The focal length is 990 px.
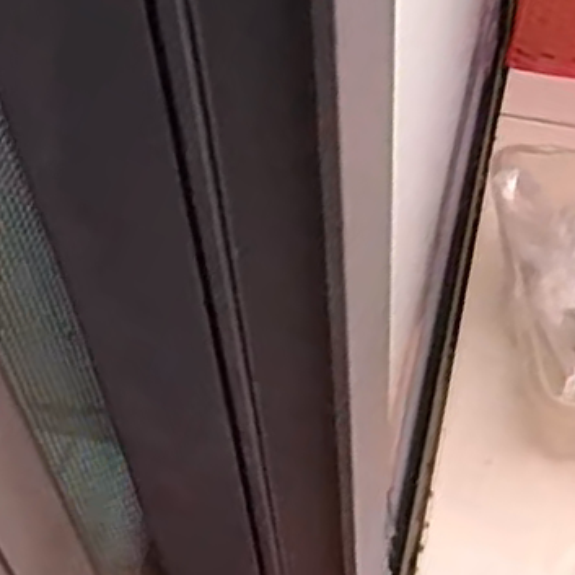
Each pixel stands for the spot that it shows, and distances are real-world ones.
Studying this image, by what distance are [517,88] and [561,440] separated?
0.272 m

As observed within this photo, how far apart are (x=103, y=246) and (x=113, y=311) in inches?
0.85

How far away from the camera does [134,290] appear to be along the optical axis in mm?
205

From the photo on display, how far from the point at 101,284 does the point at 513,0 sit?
0.494 meters

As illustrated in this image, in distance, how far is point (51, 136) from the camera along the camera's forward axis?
180mm

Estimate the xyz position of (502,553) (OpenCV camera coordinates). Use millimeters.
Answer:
(227, 280, 1031)

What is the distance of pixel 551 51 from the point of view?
649 mm

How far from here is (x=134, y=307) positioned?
21.1 centimetres

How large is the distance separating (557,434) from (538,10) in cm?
30.0

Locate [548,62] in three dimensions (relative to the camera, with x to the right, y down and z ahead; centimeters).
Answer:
(17.1, -14.7, 65.4)

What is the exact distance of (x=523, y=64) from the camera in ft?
2.155

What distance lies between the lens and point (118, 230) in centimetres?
19.1

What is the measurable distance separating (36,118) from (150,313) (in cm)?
5.1

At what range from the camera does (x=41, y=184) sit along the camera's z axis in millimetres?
188

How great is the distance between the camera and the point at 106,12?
0.158 m

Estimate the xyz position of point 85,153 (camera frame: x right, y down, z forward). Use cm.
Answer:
(-3.6, -2.4, 18.1)

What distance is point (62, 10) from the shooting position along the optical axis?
161 millimetres
